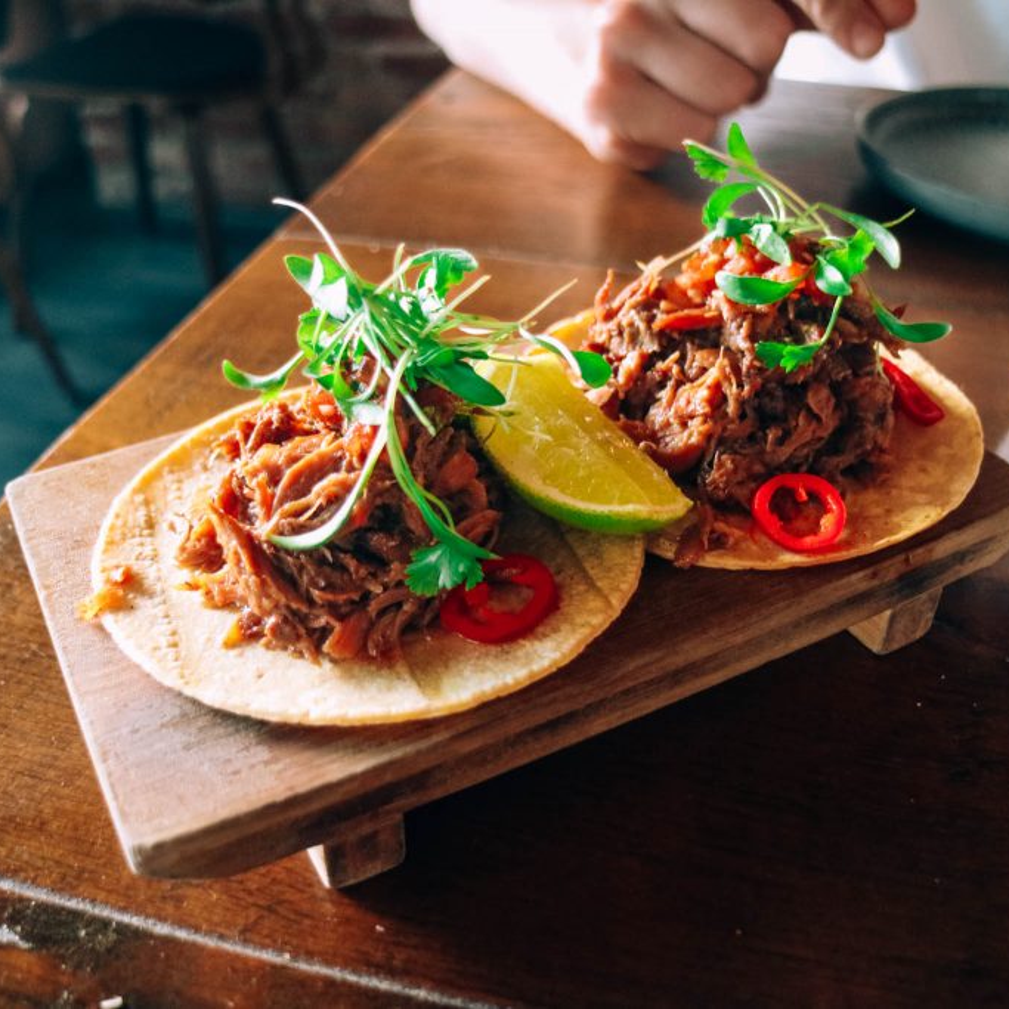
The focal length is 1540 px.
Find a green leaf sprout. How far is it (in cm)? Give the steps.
Position in the image: (396, 373)
Endpoints: (305, 206), (435, 593)
Apparent span = √((435 - 305)² + (593 - 206)²) = 408 px
True span ≈ 10.3 cm
Distance = focal length × true span / apparent span = 1540 × 10.3 / 408 = 38.9 cm
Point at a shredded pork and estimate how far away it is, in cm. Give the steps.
Position in the image: (300, 500)
Endpoints: (197, 587), (476, 457)
Apparent span = √((476 - 197)² + (587 - 457)²) = 308 px
True span ≈ 7.7 cm
Distance = focal length × true span / apparent span = 1540 × 7.7 / 308 = 38.5 cm
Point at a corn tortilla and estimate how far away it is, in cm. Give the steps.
Position in the image: (334, 684)
Endpoints: (93, 584), (597, 634)
Apparent span = √((597 - 93)² + (634 - 584)²) = 506 px
True span ≈ 12.7 cm
Distance = focal length × true span / apparent span = 1540 × 12.7 / 506 = 38.7 cm
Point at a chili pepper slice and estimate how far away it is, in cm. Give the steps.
Position in the image: (491, 618)
Endpoints: (440, 625), (554, 576)
Apparent span = √((554 - 440)² + (625 - 576)²) = 124 px
True span ≈ 3.2 cm
Distance = focal length × true span / apparent span = 1540 × 3.2 / 124 = 39.7 cm
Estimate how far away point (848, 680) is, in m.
0.427
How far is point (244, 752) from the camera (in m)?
0.361
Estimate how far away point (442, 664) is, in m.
0.382
